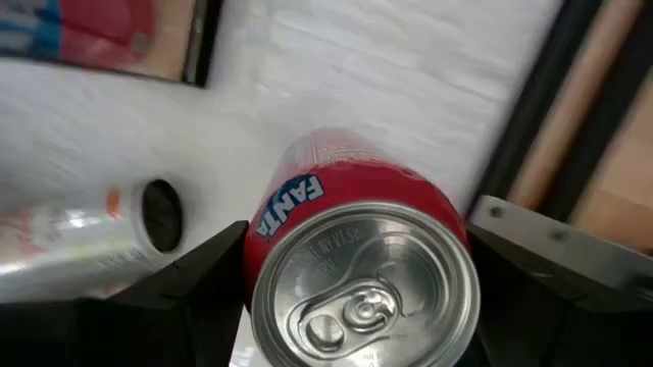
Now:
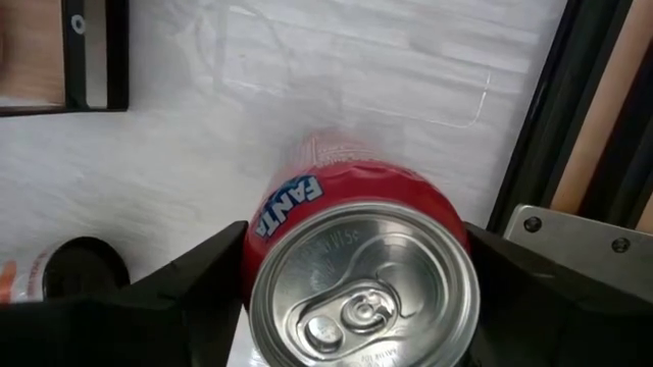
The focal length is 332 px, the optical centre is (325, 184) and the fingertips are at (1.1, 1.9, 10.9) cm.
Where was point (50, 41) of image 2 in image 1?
[176, 34]
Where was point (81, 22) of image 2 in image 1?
[199, 24]
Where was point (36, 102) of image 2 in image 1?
[160, 74]
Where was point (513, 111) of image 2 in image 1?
[491, 126]
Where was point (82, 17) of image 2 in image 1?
[198, 21]
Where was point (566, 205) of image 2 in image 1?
[524, 198]
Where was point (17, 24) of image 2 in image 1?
[160, 20]
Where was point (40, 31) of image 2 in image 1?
[174, 27]
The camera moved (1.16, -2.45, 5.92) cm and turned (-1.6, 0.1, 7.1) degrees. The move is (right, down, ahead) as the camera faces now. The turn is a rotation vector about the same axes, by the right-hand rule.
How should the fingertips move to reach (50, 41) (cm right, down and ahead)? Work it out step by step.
In image 1: (176, 34)
Lens distortion: small
Corrected for the turn = (176, 34) rotated by (1.6, -0.1, -7.1) degrees = (155, 43)
Parallax in x = 155 − 50 = 105 px
Pixels from centre = 155 − 325 = -170 px
Depth = (focal length × move right − pixels from centre × move ahead) / parallax = (332 × 1.16 − (-170) × 5.92) / 105 = (385.12 − (-1006.4)) / 105 = 1391.52 / 105 = 13.3 cm
Right of the camera ≈ -11.2 cm
Down from the camera ≈ -5.8 cm
Offset = (right, down, depth) − fingertips = (-11.2, -5.8, 13.3) − (1.1, 1.9, 10.9) = (-12.3, -7.7, 2.4) cm
Between the fingers? no
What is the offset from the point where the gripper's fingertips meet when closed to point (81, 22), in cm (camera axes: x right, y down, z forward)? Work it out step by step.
In image 1: (199, 24)
Lens distortion: small
Corrected for the turn = (199, 24) rotated by (1.6, -0.1, -7.1) degrees = (177, 30)
Parallax in x = 177 − 81 = 96 px
Pixels from centre = 177 − 325 = -148 px
Depth = (focal length × move right − pixels from centre × move ahead) / parallax = (332 × 1.16 − (-148) × 5.92) / 96 = (385.12 − (-876.16)) / 96 = 1261.28 / 96 = 13.1 cm
Right of the camera ≈ -9.8 cm
Down from the camera ≈ -6.4 cm
Offset = (right, down, depth) − fingertips = (-9.8, -6.4, 13.1) − (1.1, 1.9, 10.9) = (-10.9, -8.3, 2.2) cm
Between the fingers? no
